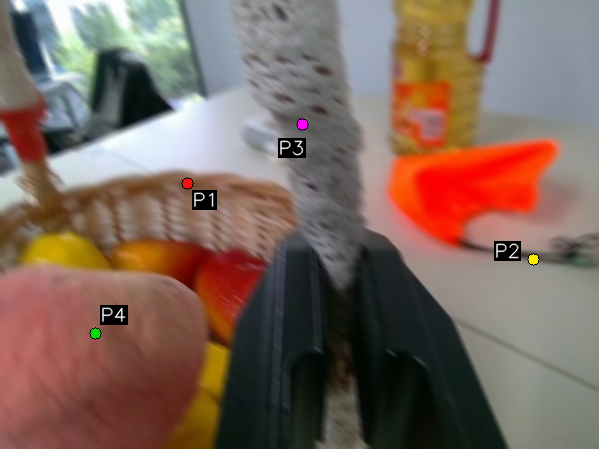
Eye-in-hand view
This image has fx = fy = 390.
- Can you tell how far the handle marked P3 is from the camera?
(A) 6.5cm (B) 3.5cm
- (A) 6.5cm
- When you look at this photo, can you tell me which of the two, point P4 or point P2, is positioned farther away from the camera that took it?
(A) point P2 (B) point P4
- (A) point P2
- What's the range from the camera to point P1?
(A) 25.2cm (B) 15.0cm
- (A) 25.2cm
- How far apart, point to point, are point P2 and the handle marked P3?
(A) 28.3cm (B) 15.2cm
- (A) 28.3cm
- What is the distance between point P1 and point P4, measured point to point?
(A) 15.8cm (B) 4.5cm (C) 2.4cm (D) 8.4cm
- (A) 15.8cm
